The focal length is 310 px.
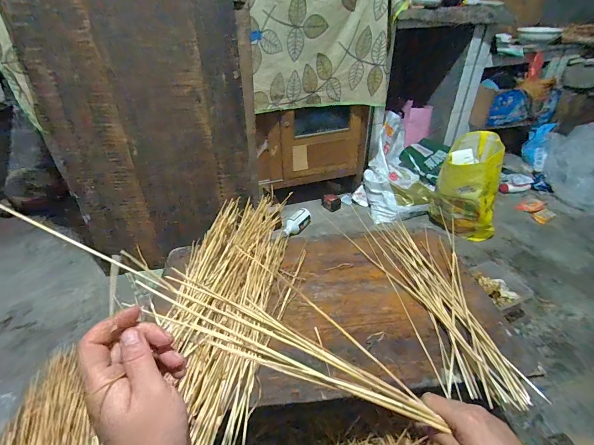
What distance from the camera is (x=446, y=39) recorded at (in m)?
1.554

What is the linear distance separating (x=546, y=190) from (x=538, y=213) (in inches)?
9.43

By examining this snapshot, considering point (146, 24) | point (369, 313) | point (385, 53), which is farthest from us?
point (385, 53)

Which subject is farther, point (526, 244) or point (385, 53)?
point (526, 244)

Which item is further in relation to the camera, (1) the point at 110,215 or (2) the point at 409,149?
(2) the point at 409,149

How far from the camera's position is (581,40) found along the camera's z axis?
1.639 meters

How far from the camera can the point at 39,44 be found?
90.2 cm

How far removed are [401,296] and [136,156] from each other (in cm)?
93.5

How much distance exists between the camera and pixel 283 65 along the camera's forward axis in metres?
1.163

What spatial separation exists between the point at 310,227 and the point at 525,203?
1149 mm

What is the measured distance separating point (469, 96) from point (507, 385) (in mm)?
1594

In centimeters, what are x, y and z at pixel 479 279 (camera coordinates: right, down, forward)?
(63.9, 20.0, 107.0)

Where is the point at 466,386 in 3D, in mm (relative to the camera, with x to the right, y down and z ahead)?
(317, 308, 573)

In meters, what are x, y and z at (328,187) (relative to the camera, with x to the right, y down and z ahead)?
(0.156, -0.174, 1.528)

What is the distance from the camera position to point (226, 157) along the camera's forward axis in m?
1.072

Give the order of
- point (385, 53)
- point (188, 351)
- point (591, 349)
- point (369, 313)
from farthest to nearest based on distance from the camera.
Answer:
point (385, 53) > point (591, 349) > point (369, 313) > point (188, 351)

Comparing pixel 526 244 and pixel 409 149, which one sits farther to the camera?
pixel 409 149

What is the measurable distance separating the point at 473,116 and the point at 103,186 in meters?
1.942

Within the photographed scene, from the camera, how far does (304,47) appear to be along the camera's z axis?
1147 mm

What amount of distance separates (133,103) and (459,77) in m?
1.579

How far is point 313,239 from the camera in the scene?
0.921 meters

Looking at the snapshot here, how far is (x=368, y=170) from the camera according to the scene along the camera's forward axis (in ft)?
5.283

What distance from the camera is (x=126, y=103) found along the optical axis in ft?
3.127
